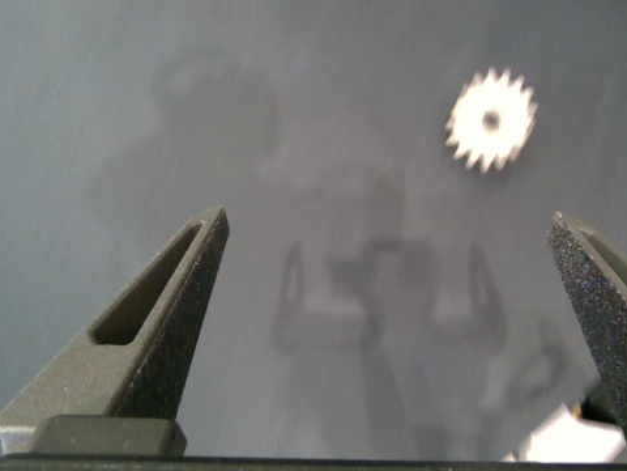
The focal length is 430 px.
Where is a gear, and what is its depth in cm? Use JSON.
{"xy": [490, 122], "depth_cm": 21.6}
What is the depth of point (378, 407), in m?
0.24
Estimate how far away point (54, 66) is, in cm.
24.3
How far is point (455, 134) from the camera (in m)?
0.22
